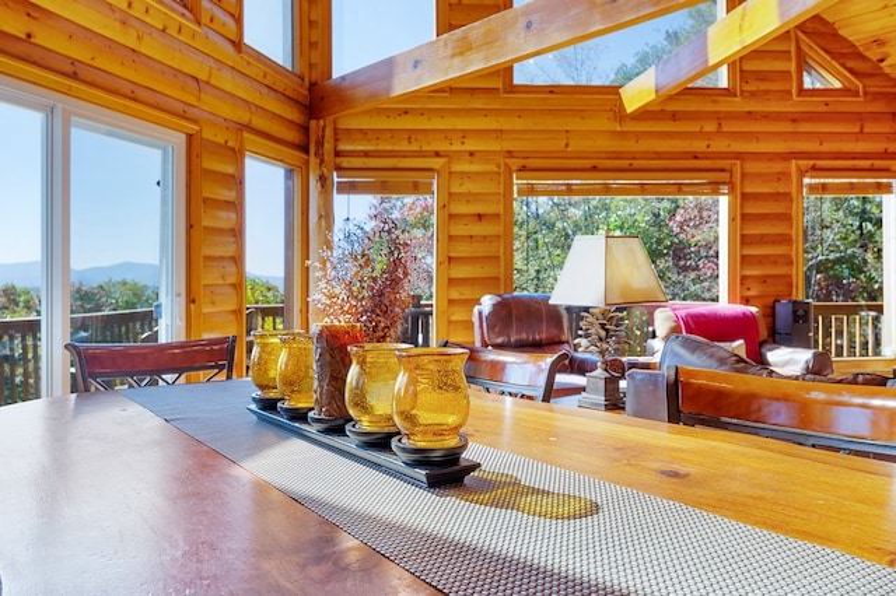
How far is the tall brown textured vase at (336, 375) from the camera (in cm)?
115.9
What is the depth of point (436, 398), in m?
0.930
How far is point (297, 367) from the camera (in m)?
1.287
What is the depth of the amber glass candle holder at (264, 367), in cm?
138.7
